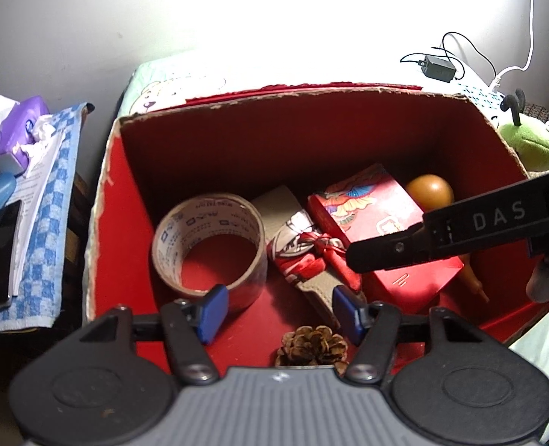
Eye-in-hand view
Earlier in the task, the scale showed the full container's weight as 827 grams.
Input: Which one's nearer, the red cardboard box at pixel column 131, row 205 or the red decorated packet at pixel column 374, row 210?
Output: red cardboard box
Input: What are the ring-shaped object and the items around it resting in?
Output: An open red box
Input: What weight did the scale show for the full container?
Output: The scale showed 827 grams.
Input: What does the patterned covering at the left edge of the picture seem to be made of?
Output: Woven fabric
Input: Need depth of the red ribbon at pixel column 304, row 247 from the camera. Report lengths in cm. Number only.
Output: 22.3
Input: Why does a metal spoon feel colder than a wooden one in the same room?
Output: Metal conducts heat away from your hand faster than wood does.
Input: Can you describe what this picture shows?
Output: A black gripper reaches over an open red box holding a thick ring, a red packet with a printed design, a brown scaly object and some other small items.
